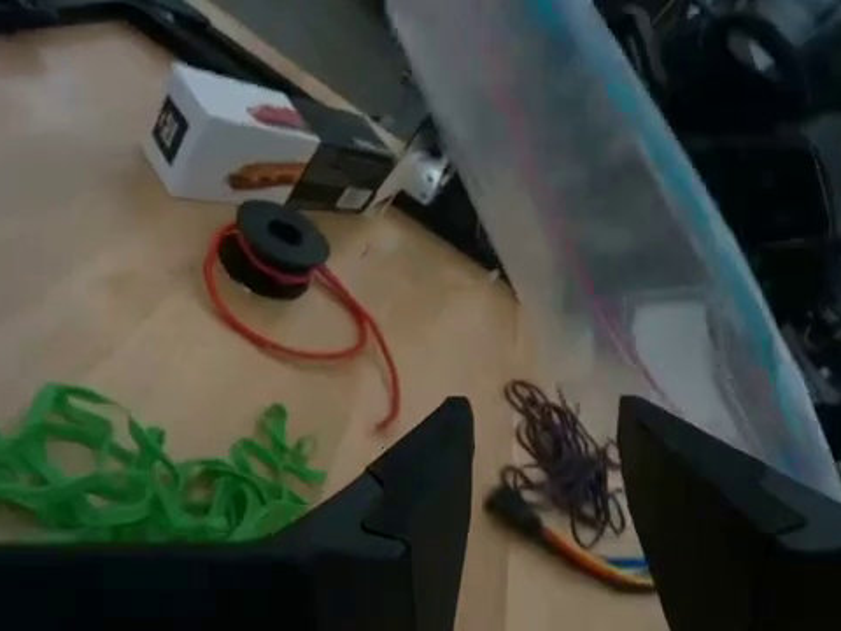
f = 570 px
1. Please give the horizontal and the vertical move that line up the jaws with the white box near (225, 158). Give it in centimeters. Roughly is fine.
left: 20; up: 3
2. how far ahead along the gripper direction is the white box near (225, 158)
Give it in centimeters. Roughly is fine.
32
